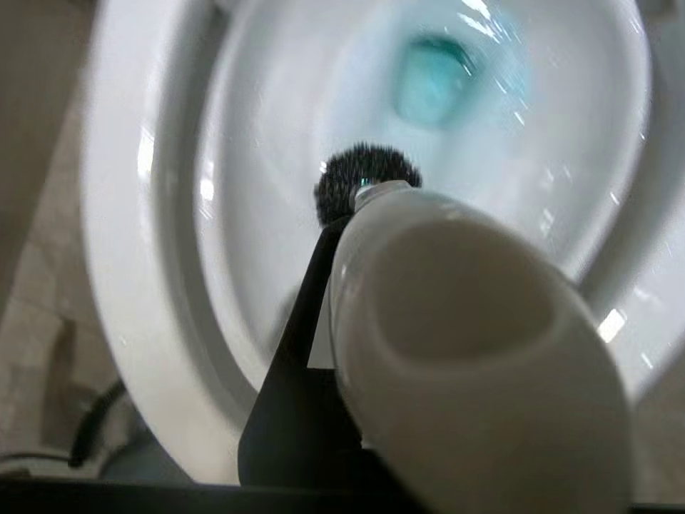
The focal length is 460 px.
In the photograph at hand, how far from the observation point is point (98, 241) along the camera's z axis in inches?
10.53

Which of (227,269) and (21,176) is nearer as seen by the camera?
(227,269)

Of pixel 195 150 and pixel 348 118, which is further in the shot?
pixel 348 118

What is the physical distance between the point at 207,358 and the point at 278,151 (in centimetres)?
17.6

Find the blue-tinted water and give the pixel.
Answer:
(431, 82)

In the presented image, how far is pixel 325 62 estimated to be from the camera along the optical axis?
371 millimetres

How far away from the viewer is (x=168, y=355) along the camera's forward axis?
27.3cm

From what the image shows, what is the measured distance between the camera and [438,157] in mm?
411

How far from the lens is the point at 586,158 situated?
313 mm

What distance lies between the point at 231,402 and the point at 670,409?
0.69m

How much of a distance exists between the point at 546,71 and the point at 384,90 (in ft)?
0.43

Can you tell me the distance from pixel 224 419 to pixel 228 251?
12.1cm

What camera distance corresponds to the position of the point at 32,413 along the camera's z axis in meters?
0.75

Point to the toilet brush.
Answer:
[456, 343]

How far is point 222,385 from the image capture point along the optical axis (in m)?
0.29

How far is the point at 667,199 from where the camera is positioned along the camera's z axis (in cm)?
24.5

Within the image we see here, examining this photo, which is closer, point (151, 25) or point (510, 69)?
point (151, 25)

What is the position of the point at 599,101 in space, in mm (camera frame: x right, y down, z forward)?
(173, -104, 305)

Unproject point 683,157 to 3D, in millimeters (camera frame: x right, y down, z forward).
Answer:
(182, -53, 241)
